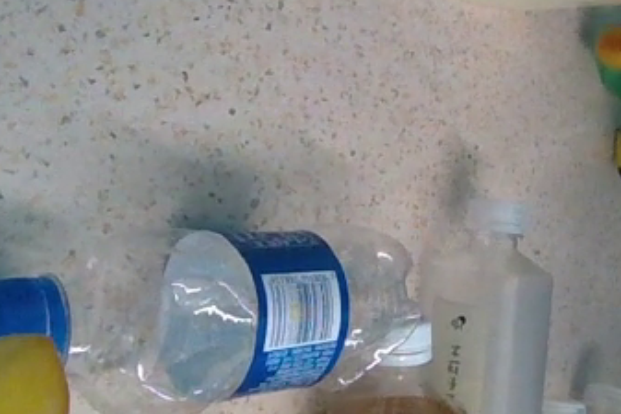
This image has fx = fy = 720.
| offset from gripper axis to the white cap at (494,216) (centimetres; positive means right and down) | [+4, +15] |
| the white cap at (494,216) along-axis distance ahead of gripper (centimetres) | 24 |
